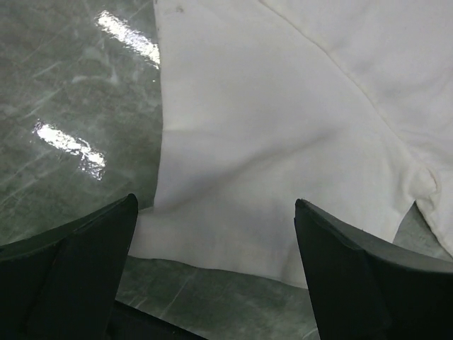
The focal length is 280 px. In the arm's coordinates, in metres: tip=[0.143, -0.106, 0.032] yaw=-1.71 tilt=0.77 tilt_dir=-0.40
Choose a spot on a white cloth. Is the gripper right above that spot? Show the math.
White cloth: pixel (282, 113)
Spot straight below the gripper: (206, 193)
Error right in the picture ≈ 0.049 m
Error up in the picture ≈ 0.051 m
Picture right, in the arm's axes = (cos(yaw), sin(yaw)) = (cos(-1.71), sin(-1.71)) = (-0.139, -0.990)
Picture up, in the arm's axes = (-sin(yaw), cos(yaw)) = (0.990, -0.139)
Move = error right × picture right + error up × picture up = 0.049 × (-0.139, -0.990) + 0.051 × (0.990, -0.139) = (0.044, -0.056) m
New position = tip + move = (0.143, -0.106) + (0.044, -0.056) = (0.187, -0.162) m
Distance to move = √(0.044² + (-0.056)²) = 0.071 m
Lined up (within 0.02 m)? 0.071 ≥ 0.02, so no
